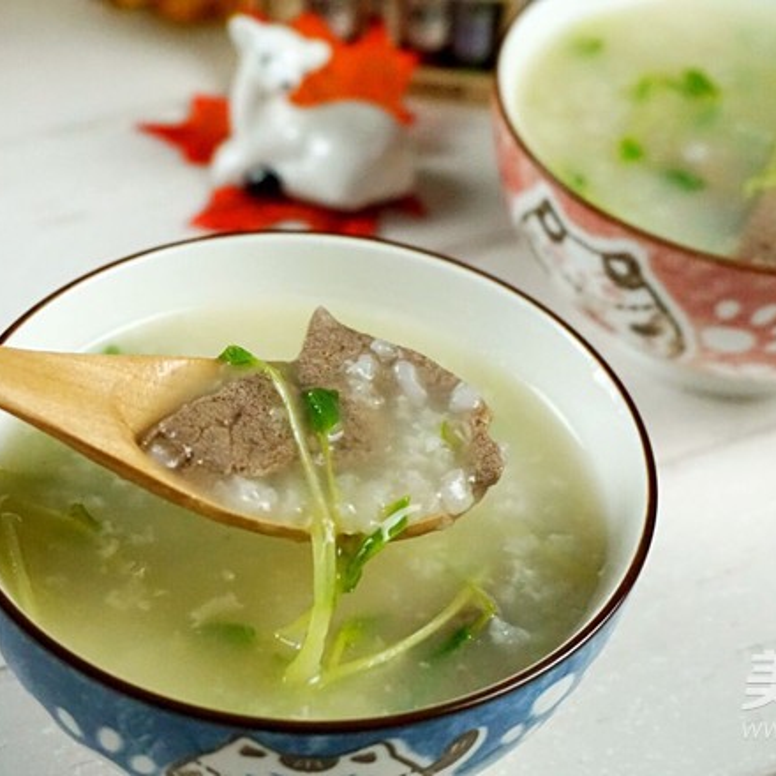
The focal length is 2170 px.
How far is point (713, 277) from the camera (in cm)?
41.4
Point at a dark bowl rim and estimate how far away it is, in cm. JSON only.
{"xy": [307, 723], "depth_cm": 32.4}
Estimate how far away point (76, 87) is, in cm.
52.9
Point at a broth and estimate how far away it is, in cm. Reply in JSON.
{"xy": [261, 586], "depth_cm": 37.0}
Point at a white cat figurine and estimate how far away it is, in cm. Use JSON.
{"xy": [305, 133], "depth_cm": 49.4}
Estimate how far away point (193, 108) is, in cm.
52.3
